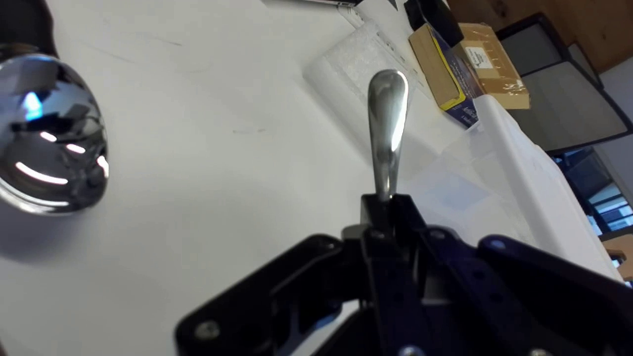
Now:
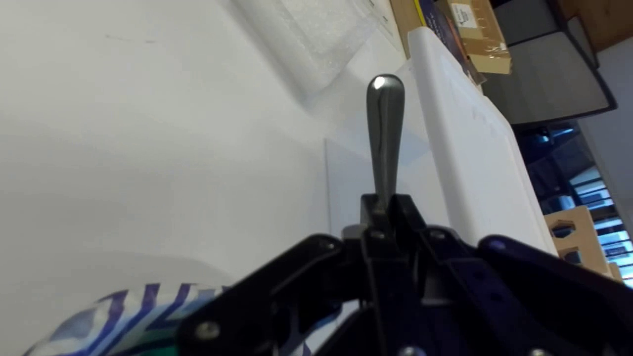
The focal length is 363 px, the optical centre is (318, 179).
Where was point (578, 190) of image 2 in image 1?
[599, 208]
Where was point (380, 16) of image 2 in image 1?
[410, 69]
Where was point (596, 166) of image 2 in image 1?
[614, 183]
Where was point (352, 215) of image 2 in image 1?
hidden
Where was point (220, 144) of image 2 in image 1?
[323, 213]
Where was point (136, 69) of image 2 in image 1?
[256, 157]
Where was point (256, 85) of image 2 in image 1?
[336, 154]
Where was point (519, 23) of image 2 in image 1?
[524, 55]
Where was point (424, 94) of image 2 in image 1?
[500, 157]
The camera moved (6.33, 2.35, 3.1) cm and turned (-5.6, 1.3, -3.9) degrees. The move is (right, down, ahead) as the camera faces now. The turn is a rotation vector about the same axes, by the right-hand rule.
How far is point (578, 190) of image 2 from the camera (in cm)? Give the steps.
Same point in image 1: (599, 208)
Lens distortion: small
With the camera's turn undone = (599, 208) rotated by (5.6, -1.3, 3.9) degrees = (583, 191)
Shift in x = 583 − 578 = 5 px, too small to triangulate
Estimated depth ≈ 351.4 cm
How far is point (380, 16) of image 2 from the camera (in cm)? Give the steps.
Same point in image 1: (410, 69)
Lens distortion: small
With the camera's turn undone = (410, 69) rotated by (5.6, -1.3, 3.9) degrees = (413, 36)
Shift in x = 413 − 380 = 33 px
Pixels from centre = 413 − 318 = 95 px
Depth = (focal length × move right − pixels from centre × move ahead) ÷ shift = (363 × 6.33 − 95 × 3.1) ÷ 33 = (2297.79 − 294.5) ÷ 33 = 2003.29 ÷ 33 = 60.7 cm
